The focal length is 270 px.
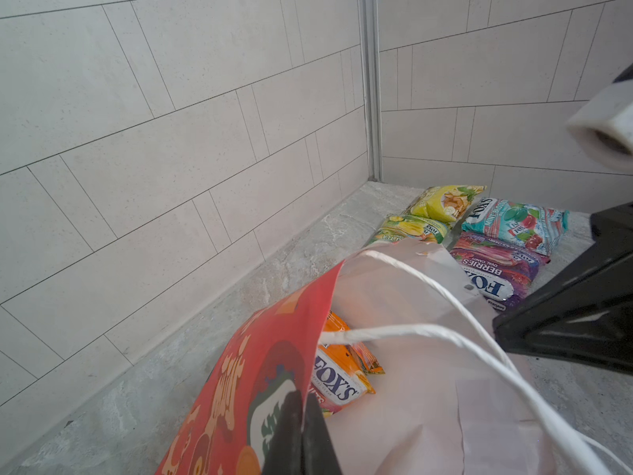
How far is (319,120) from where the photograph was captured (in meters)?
0.685

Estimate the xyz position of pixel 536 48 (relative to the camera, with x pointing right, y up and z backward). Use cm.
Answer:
(41.1, 33.1, -55.0)

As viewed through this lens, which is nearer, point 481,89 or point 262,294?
point 262,294

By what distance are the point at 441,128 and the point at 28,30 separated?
79.7cm

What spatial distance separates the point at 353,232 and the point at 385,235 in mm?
99

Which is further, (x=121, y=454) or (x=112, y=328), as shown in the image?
(x=112, y=328)

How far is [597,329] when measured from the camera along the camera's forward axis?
15.7cm

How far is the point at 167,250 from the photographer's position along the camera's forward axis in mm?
476

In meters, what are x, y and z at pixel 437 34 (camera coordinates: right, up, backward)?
(0.266, 0.422, -0.636)

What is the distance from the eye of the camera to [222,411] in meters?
0.131

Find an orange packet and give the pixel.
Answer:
[326,407]

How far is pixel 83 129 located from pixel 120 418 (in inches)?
15.88

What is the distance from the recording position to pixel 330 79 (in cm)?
67.9

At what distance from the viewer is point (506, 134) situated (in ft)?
2.137

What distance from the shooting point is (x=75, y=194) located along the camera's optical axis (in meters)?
0.362

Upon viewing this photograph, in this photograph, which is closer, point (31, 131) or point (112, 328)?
point (31, 131)

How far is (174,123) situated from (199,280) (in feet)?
0.925

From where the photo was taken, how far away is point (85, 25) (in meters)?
0.339
